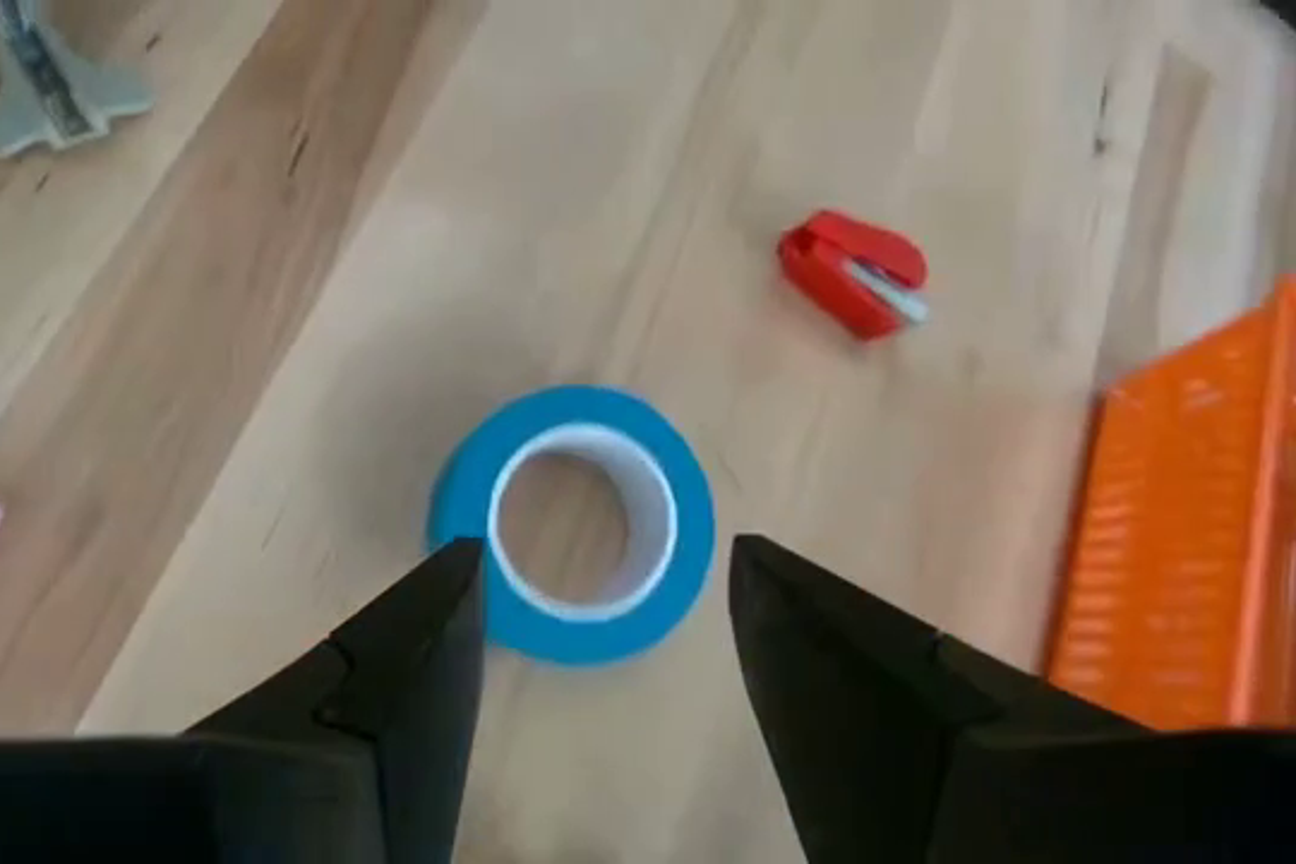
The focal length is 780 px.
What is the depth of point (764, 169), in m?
0.230
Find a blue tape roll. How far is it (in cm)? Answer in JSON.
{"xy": [596, 423], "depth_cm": 17.3}
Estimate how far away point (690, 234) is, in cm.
21.9
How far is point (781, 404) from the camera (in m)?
0.217
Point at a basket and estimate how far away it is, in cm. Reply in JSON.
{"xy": [1172, 632], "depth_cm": 18.8}
